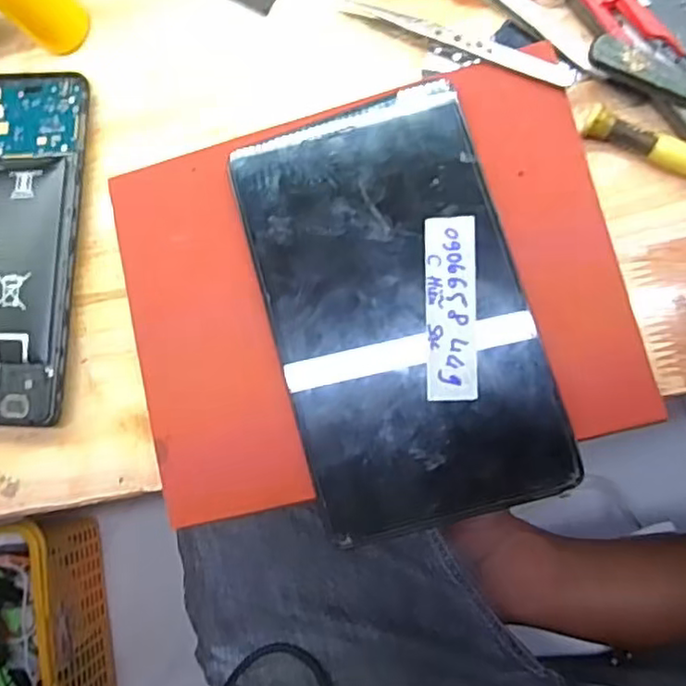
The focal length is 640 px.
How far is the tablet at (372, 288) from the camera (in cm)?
31.7
